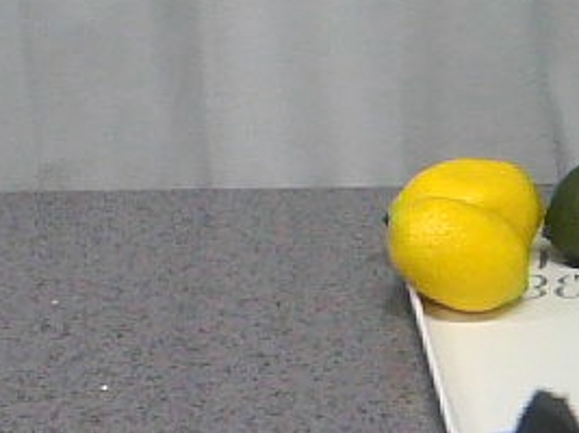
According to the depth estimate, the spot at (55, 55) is 29 in from the camera.
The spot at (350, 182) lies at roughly 31 in from the camera.
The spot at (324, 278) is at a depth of 25 in.
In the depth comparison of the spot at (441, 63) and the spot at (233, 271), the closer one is the spot at (233, 271).
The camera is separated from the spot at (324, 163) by 31 in.
